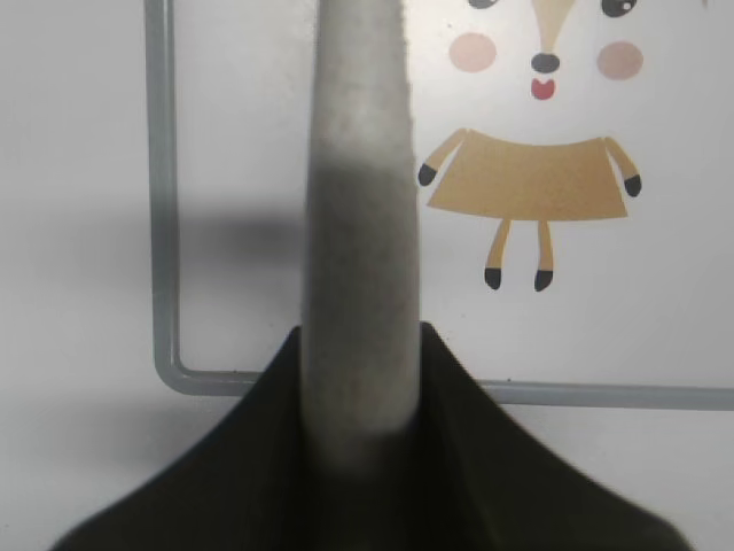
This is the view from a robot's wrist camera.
Point x=248, y=233 appears at a camera distance of 17.5 cm.
Judging by eye, point x=520, y=175 is 17.2 cm from the camera.
From the lens, point x=189, y=24 is about 16.2 cm away.
As the crow flies, point x=520, y=175 to point x=475, y=349 is 5.8 cm.
Point x=122, y=336 is at a depth of 18.6 cm.
Comparing point x=458, y=424 and point x=475, y=349, the more distant object is point x=475, y=349.
The straight-line distance between point x=248, y=233 and point x=122, y=336 is 5.6 cm.
Point x=677, y=170 sits 17.2 cm from the camera.
